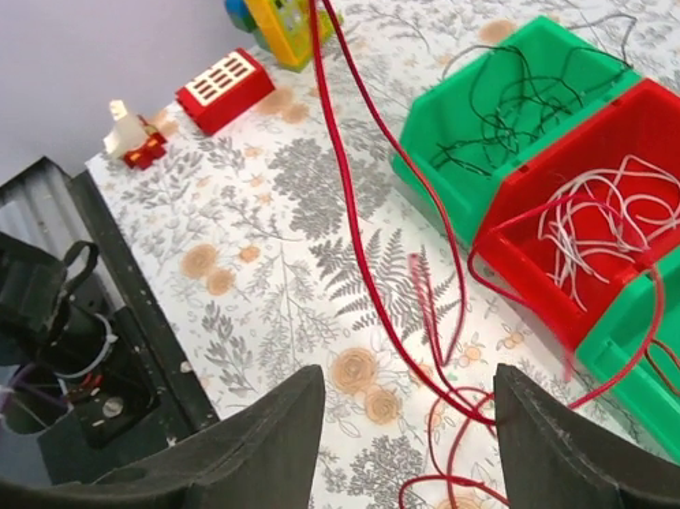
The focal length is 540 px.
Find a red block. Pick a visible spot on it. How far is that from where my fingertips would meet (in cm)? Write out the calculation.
Where the fingertips would meet: pixel (407, 379), depth ≈ 14.9 cm
Red block: pixel (235, 85), depth ≈ 60.2 cm
Forward = object depth - fingertip depth = 60.2 - 14.9 = 45.3 cm
Right of the fingertips ≈ -19.9 cm
Down from the fingertips ≈ -27.3 cm
Total distance = sqrt(forward^2 + right^2 + down^2) = sqrt(45.3^2 + (-19.9)^2 + (-27.3)^2) = 56.5 cm
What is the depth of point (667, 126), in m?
0.41
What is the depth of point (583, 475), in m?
0.07
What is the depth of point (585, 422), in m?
0.10
